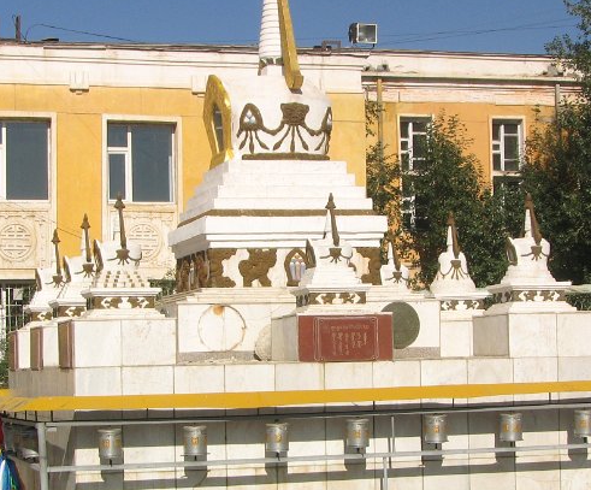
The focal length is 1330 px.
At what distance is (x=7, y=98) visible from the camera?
28.0 m

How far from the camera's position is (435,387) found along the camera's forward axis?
40.6ft

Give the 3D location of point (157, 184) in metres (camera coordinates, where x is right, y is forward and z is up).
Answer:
(-3.03, 29.10, 1.32)

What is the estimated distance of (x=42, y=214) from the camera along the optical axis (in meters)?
28.4

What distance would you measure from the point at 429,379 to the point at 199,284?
3913 mm

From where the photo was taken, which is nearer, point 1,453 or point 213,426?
point 213,426

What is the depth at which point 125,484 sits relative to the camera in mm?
11987

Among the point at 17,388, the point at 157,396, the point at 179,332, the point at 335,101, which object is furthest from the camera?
the point at 335,101

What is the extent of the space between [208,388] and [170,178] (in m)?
17.3

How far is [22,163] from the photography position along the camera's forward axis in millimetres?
28518

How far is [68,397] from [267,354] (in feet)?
9.33

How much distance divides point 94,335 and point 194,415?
1167 mm

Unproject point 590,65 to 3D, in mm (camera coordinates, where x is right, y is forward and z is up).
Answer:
(6840, 30711, 4160)

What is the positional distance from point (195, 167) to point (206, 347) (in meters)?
15.0

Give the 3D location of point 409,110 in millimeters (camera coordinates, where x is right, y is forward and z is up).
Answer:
(2800, 32499, 3301)

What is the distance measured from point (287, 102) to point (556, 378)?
5.13 m

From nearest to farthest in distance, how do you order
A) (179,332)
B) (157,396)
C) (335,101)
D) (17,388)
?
(157,396) → (179,332) → (17,388) → (335,101)

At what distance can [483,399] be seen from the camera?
1299 centimetres

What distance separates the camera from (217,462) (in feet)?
38.9

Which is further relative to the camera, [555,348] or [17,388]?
[17,388]

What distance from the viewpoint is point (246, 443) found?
40.3 ft

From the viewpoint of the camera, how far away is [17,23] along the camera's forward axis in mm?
30595

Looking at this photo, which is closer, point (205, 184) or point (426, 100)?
point (205, 184)
